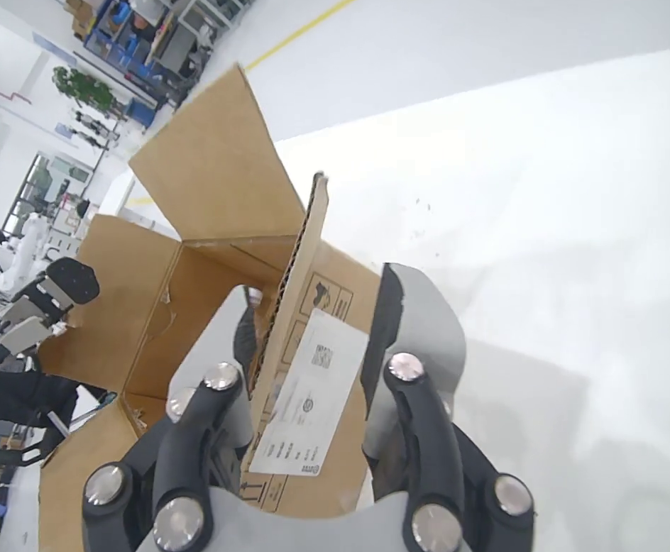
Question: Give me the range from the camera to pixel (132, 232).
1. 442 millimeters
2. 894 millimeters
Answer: 1

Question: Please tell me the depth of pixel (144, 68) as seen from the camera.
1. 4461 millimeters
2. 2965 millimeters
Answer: 1

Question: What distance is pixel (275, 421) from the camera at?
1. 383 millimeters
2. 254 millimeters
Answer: 2

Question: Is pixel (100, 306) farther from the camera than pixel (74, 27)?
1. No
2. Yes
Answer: 1

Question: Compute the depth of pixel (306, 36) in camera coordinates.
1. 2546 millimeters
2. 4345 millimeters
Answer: 1

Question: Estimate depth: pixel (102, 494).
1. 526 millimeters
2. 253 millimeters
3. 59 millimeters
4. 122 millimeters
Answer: 3

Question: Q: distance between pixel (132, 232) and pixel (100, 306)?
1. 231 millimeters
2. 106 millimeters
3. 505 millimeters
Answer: 2

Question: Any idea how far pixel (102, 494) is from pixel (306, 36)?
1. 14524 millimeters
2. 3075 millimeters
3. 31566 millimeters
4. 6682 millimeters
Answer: 2

